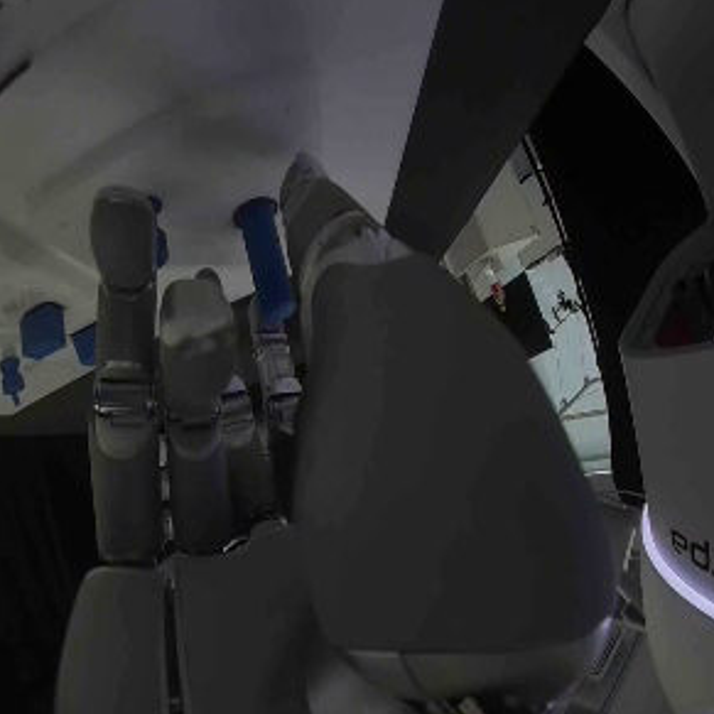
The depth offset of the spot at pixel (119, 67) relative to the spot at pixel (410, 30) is -0.03 meters.
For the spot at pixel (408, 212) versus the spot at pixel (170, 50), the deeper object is the spot at pixel (408, 212).
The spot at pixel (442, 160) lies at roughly 0.19 meters from the camera.
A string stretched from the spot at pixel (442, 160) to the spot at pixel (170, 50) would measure 0.17 meters.
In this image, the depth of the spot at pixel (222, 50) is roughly 0.07 meters.
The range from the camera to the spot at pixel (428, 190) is 0.22 meters.
